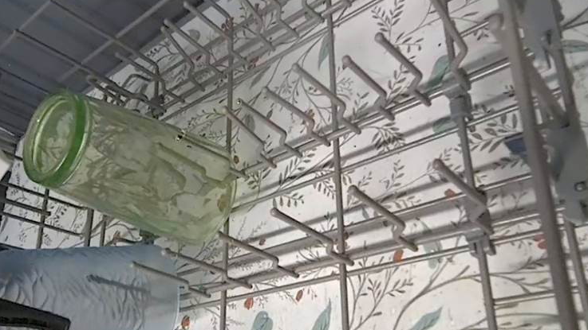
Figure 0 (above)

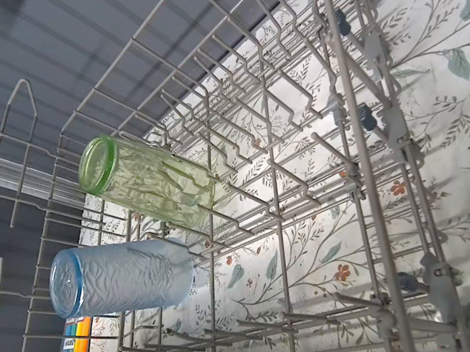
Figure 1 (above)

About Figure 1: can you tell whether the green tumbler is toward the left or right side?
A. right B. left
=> B
